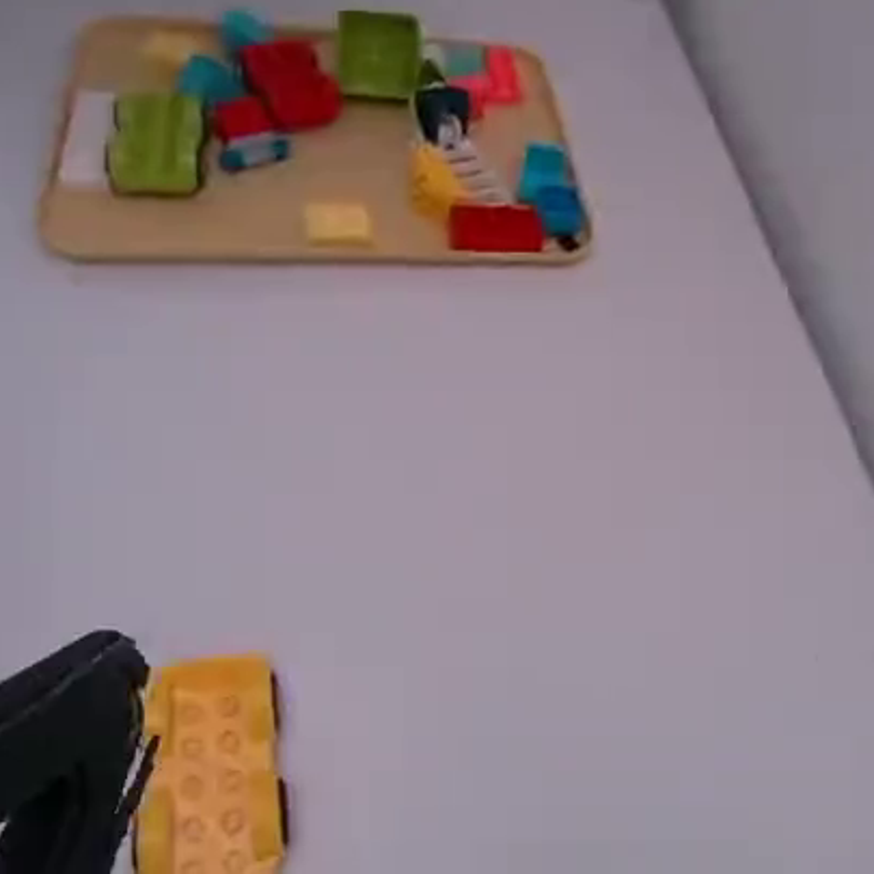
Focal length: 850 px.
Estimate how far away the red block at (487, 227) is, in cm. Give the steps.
True size: about 6.7 cm
Endpoints: (449, 227), (542, 227)
Size in the image = 542 - 449 = 93 px
Distance = focal length * true size / size in the image = 850 * 6.7 / 93 = 61.2 cm
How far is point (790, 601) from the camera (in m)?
0.498
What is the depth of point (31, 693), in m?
0.076
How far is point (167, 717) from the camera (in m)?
0.374
